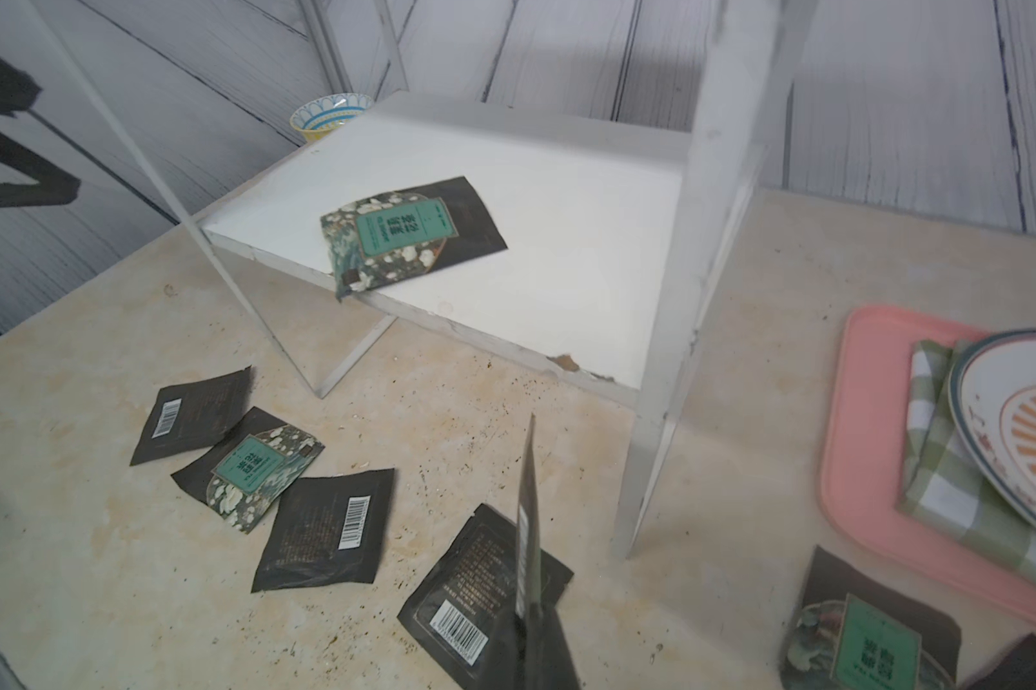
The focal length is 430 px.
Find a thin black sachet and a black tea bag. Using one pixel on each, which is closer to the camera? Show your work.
Thin black sachet: at (327, 535), depth ≈ 30.0 cm
Black tea bag: at (195, 414), depth ≈ 37.1 cm
Compare the depths: 30.0 < 37.1
Closer: thin black sachet
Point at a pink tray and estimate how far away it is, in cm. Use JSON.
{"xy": [860, 468], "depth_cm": 29.5}
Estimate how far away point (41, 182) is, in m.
0.24
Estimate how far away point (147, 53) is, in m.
0.56
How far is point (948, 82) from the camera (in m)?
0.41
